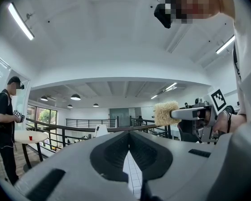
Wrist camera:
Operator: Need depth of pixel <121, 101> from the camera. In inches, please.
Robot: It's about 261.1 in away.
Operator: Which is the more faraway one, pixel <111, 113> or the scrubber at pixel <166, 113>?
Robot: The farther one is pixel <111, 113>.
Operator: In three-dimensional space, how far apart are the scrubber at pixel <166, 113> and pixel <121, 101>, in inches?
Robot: Just about 255.0 in.
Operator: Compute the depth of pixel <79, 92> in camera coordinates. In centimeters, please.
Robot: I'd say 501.1 cm.
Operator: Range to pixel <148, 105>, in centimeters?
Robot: 650.9 cm from the camera.
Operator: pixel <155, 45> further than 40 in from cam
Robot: yes
